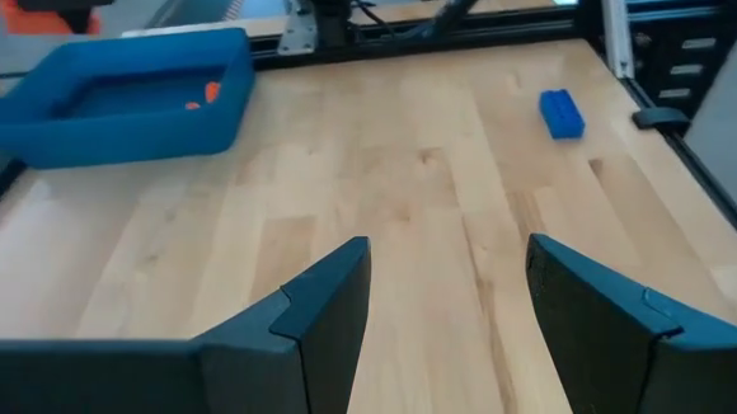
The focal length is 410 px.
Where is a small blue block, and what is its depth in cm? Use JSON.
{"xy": [557, 107], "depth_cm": 45.5}
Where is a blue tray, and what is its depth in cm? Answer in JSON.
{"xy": [140, 122], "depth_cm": 42.0}
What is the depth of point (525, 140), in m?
0.451
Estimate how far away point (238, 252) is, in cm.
37.1
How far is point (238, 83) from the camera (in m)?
0.501
